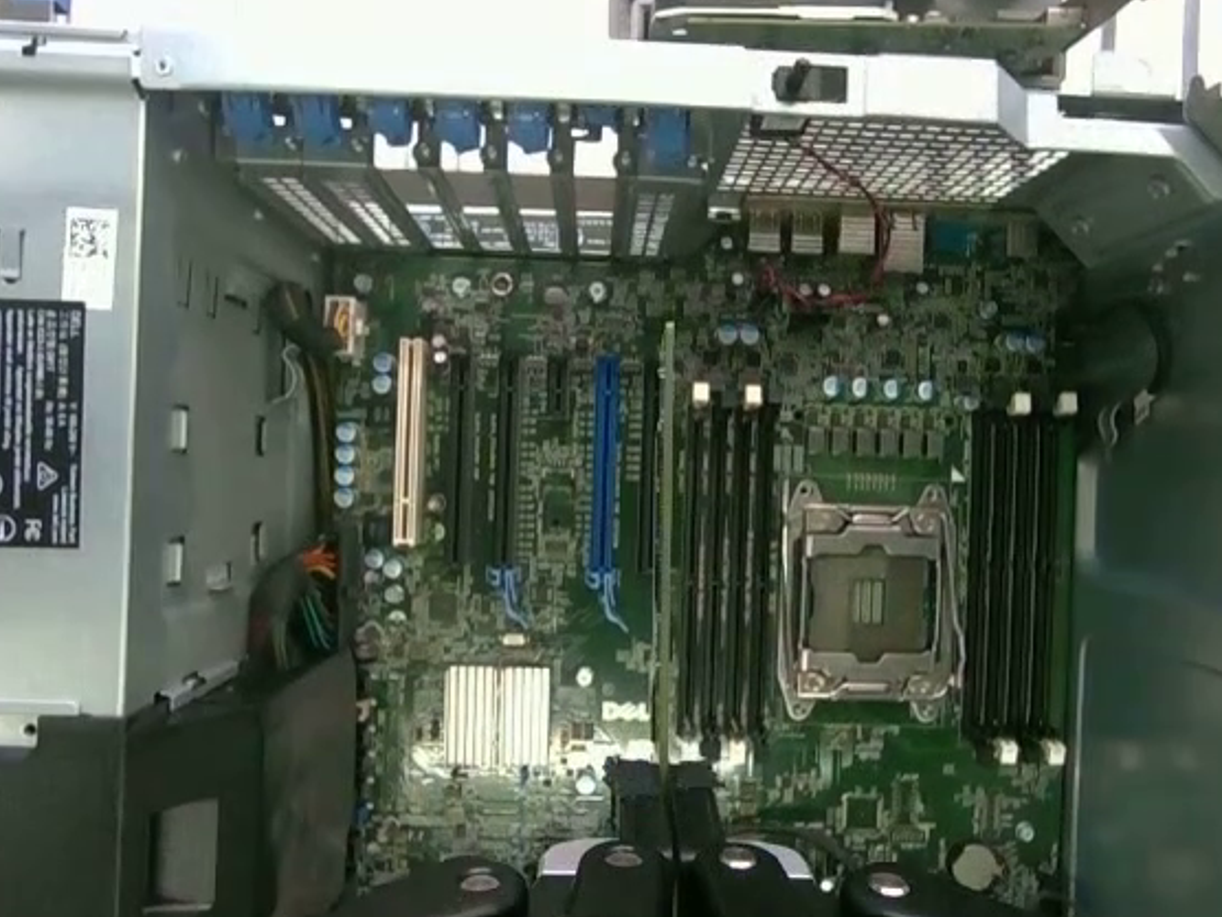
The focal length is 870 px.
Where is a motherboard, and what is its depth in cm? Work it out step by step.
Position in the image: (724, 511)
Endpoints: (354, 546), (1066, 560)
Size in pixels = √((1066 - 354)² + (560 - 546)²) = 712 px
Actual size ≈ 30.7 cm
Distance from the camera = focal length × actual size / size in pixels = 870 × 30.7 / 712 = 37.5 cm
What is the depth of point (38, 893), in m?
0.22
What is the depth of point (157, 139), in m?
0.23
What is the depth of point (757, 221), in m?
0.36
